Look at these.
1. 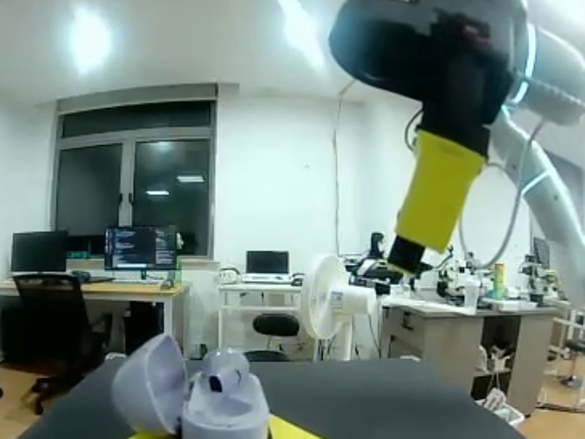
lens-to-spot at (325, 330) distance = 1.2 m
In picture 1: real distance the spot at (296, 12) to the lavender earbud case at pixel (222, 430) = 2.4 m
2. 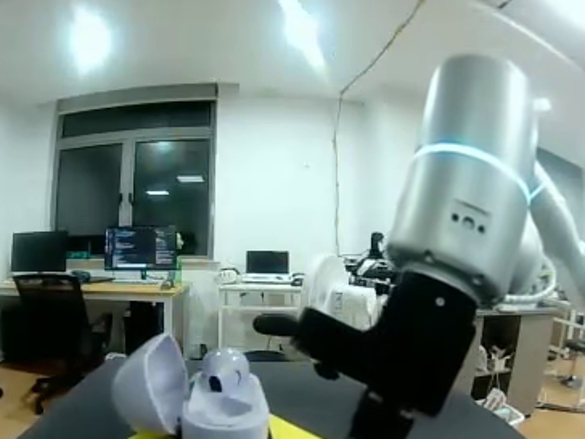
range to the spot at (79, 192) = 2.8 m
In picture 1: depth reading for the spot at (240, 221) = 2.8 m
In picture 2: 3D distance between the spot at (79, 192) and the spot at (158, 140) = 0.9 m
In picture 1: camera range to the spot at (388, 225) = 2.9 m
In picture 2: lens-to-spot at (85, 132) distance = 2.9 m
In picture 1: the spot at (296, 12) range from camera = 1.9 m
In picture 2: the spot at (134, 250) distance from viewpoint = 2.2 m
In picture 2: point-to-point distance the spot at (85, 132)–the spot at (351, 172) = 2.6 m
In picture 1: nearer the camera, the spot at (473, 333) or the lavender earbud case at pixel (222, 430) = the lavender earbud case at pixel (222, 430)
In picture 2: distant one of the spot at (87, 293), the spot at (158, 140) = the spot at (158, 140)
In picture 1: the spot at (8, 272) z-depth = 2.2 m
